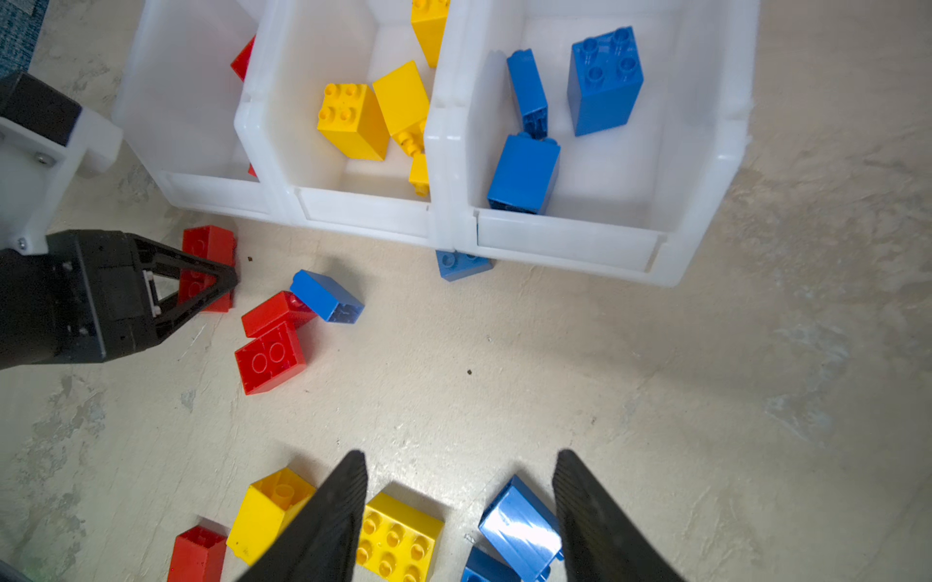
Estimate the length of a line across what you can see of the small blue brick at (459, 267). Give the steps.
Actual span ≈ 3.2 cm
Edge pixels: (438, 265), (487, 270)
Span in pixels = √((487 − 438)² + (270 − 265)²) = 49 px
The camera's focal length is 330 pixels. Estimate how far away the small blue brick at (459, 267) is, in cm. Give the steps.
Depth = focal length × actual span ÷ span in pixels = 330 × 3.2 ÷ 49 = 21.6 cm
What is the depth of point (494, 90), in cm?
18.4
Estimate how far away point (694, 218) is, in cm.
14.2
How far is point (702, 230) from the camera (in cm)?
14.4
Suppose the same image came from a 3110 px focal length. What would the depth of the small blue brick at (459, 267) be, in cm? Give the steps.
Depth = focal length × actual span ÷ span in pixels = 3110 × 3.2 ÷ 49 = 203.1 cm
